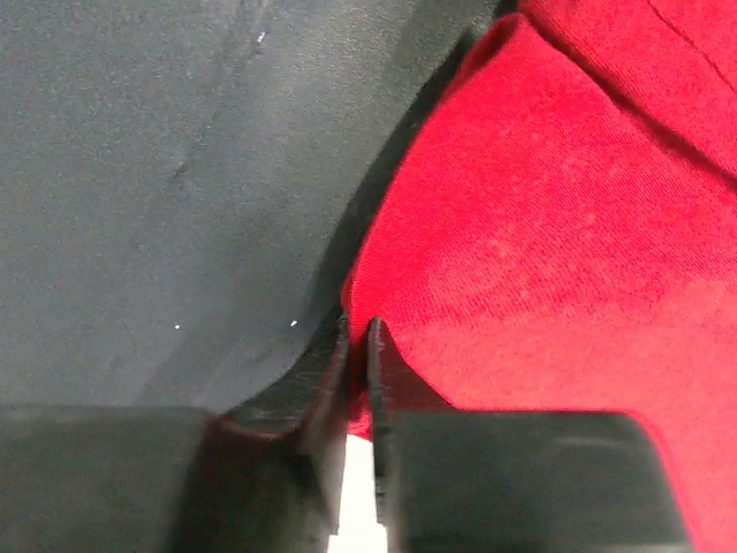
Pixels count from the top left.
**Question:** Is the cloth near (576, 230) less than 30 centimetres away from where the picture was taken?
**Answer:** yes

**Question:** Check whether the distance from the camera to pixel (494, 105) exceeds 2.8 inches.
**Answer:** yes

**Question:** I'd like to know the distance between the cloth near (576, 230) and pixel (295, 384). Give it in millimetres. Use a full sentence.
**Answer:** Measured point to point, the cloth near (576, 230) and pixel (295, 384) are 95 millimetres apart.

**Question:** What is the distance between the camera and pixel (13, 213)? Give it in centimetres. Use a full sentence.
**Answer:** The estimated depth of pixel (13, 213) from the camera is 12.4 centimetres.

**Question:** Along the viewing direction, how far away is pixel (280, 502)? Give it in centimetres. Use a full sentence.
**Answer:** In camera coordinates, pixel (280, 502) has a depth of 5.8 centimetres.

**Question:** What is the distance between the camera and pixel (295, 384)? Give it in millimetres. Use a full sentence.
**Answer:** From the lens, pixel (295, 384) is about 91 millimetres away.

